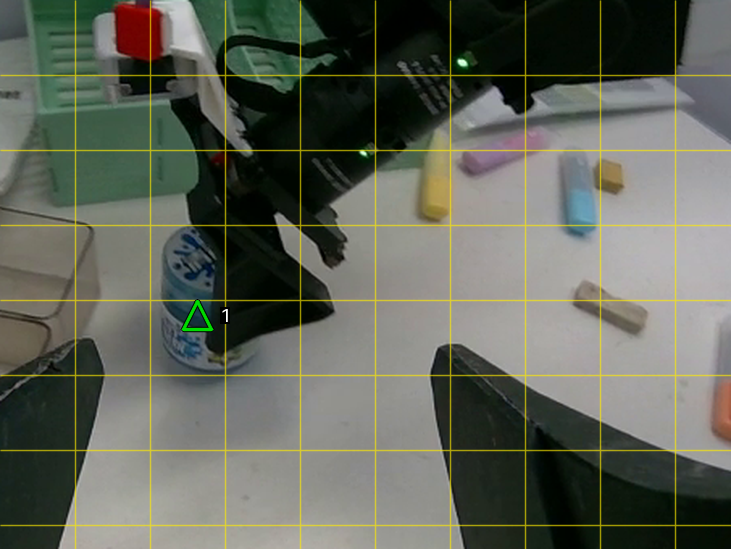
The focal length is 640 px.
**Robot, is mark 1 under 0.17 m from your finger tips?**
No.

